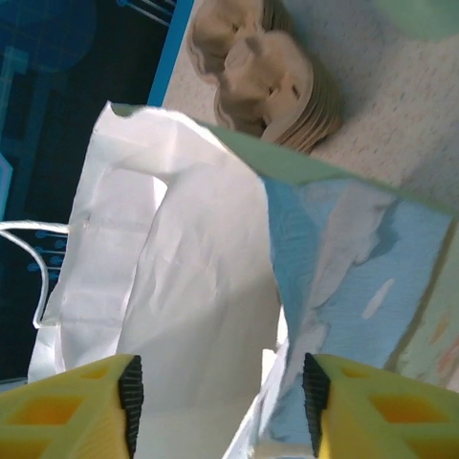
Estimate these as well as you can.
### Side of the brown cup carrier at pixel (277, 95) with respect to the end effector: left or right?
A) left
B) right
B

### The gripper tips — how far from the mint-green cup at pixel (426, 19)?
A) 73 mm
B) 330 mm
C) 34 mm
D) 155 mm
B

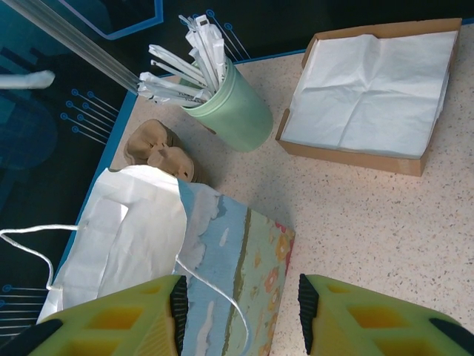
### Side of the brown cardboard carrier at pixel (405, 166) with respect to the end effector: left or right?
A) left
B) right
B

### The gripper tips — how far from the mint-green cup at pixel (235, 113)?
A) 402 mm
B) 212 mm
A

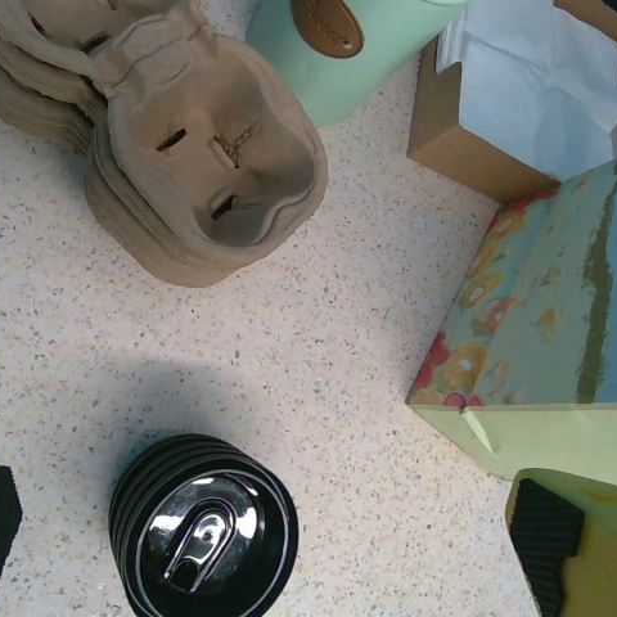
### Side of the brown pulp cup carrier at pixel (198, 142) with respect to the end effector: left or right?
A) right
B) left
B

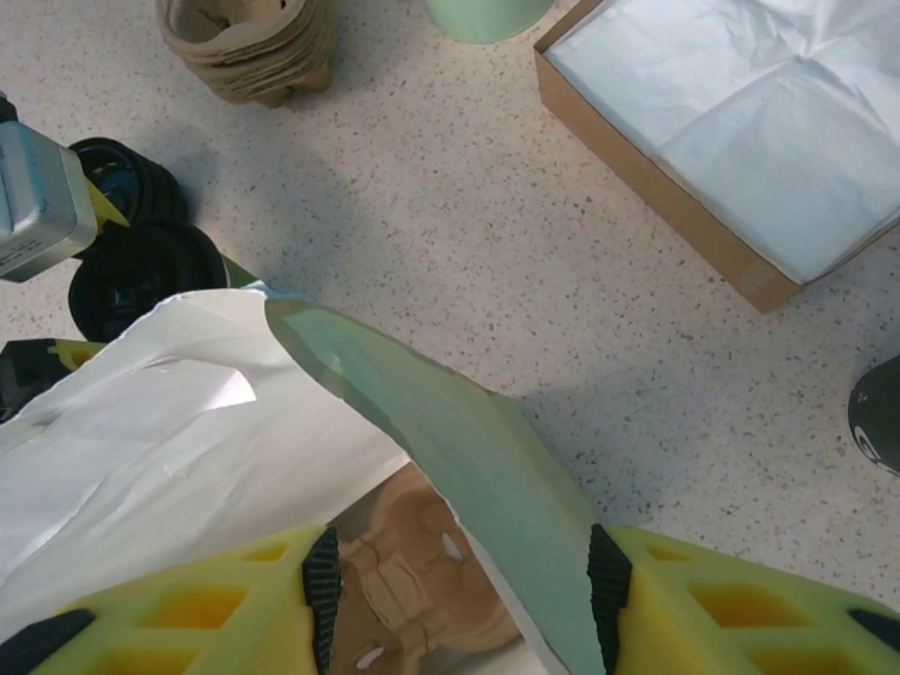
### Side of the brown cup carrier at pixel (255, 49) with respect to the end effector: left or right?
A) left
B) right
A

